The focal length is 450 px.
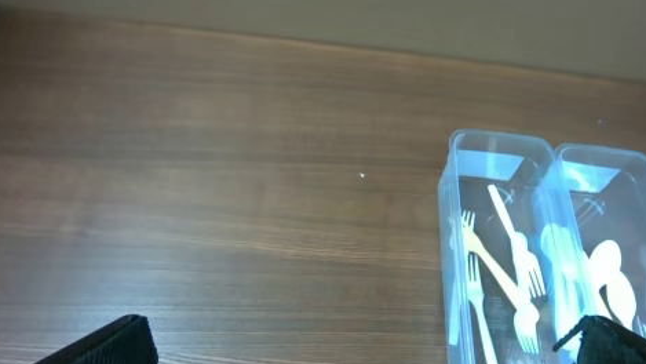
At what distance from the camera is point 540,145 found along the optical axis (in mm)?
528

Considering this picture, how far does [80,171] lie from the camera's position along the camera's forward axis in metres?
0.603

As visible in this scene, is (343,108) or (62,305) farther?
(343,108)

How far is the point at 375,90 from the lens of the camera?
697 mm

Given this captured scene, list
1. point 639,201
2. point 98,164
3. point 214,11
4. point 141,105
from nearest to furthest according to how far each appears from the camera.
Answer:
point 639,201, point 98,164, point 141,105, point 214,11

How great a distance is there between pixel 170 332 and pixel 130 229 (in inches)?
5.51

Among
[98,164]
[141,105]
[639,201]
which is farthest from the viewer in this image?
[141,105]

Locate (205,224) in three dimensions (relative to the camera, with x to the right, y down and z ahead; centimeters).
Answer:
(-14.2, 5.2, 56.8)

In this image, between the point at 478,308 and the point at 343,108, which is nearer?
the point at 478,308

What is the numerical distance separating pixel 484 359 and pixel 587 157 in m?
0.286

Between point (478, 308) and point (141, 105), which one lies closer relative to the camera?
point (478, 308)

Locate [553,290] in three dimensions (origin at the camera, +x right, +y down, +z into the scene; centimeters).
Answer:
(28.5, 13.4, 52.6)

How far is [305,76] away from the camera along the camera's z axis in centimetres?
70.7

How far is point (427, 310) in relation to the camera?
1.693 feet

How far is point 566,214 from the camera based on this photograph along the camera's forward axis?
49.8 centimetres

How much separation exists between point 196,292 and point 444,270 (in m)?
0.293

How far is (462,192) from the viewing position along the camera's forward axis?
0.600m

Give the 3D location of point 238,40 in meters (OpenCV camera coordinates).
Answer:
(-0.134, -0.230, 0.742)

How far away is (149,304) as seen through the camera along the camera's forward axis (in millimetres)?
515

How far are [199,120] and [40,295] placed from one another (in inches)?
11.16

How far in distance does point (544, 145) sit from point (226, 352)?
0.440m

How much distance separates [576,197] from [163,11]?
27.20 inches

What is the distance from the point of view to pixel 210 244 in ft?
1.814
